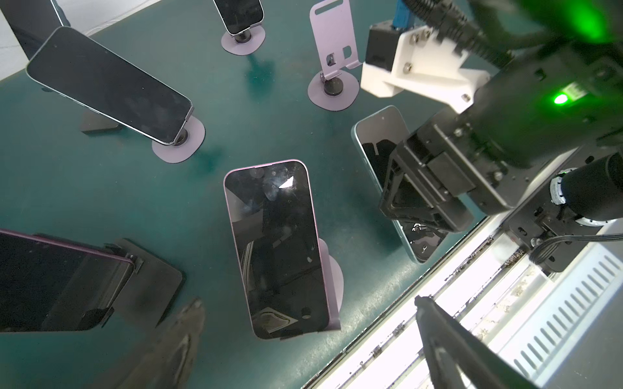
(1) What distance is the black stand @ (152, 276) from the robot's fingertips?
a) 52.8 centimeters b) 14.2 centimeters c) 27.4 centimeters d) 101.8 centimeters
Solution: c
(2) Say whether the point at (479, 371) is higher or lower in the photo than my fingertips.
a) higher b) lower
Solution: b
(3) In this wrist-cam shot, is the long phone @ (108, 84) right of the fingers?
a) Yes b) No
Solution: b
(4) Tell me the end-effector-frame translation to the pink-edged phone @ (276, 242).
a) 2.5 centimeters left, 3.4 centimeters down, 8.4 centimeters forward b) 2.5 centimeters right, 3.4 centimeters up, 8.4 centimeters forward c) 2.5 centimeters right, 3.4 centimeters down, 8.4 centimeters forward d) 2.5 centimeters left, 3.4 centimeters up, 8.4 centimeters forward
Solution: a
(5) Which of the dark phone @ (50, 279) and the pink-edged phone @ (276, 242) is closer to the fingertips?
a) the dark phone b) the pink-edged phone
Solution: b
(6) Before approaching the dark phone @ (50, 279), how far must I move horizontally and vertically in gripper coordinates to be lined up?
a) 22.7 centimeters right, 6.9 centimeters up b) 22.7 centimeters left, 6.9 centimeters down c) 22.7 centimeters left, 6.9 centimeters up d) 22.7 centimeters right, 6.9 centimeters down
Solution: b
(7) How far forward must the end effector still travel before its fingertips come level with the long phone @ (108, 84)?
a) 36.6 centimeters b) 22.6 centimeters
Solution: b
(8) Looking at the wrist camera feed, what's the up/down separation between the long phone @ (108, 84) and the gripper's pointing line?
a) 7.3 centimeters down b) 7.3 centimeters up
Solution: b
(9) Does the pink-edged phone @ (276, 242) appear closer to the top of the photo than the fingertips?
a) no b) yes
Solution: b
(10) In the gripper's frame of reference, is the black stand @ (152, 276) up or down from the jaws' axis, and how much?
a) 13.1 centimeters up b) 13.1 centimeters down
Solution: b
